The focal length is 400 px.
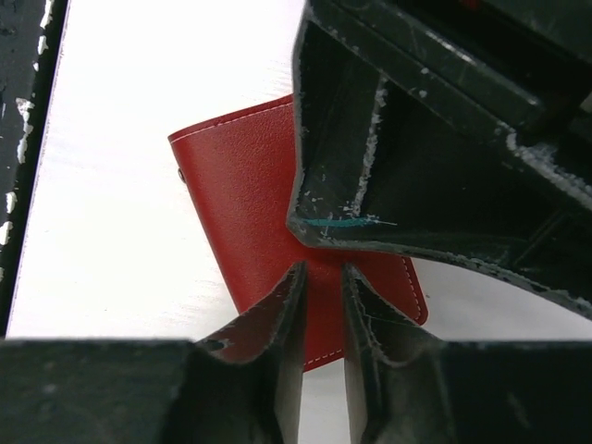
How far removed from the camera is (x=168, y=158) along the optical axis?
6.64 inches

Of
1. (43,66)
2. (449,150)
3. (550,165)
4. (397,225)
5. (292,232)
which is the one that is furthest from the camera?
(43,66)

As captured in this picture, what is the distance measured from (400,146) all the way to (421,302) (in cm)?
9.1

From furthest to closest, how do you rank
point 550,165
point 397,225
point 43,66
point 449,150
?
point 43,66
point 397,225
point 449,150
point 550,165

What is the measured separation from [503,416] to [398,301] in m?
0.133

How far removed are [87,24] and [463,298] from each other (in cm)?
19.9

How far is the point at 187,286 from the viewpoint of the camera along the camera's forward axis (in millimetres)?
172

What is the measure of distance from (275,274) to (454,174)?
0.089m

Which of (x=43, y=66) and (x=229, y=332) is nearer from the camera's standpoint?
(x=229, y=332)

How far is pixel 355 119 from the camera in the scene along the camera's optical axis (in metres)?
0.095

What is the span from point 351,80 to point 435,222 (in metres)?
0.038

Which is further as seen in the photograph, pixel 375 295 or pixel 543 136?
pixel 375 295

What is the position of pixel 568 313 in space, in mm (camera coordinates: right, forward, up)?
(138, 190, -46)

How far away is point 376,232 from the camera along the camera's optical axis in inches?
4.23

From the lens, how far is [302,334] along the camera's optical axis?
4.40 inches

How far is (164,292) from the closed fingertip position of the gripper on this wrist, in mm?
70

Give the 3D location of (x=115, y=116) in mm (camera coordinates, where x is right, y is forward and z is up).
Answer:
(-72, 166, 42)

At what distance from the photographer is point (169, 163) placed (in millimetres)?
169

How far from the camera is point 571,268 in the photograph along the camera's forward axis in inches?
2.57

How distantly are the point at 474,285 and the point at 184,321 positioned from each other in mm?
133

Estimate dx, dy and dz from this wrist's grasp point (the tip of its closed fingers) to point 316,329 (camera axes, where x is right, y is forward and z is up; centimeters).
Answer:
(-0.2, 0.8, -2.5)

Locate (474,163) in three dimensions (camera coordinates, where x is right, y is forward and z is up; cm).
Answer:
(3.6, 7.7, 1.2)

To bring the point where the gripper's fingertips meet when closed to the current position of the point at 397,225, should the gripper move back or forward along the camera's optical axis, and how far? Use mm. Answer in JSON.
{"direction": "back", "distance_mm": 48}

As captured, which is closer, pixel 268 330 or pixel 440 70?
pixel 440 70

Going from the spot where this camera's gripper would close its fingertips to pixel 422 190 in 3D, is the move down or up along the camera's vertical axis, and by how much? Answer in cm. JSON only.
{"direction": "up", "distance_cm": 2.5}

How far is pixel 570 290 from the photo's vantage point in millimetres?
63

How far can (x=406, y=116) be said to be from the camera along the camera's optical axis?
84 millimetres
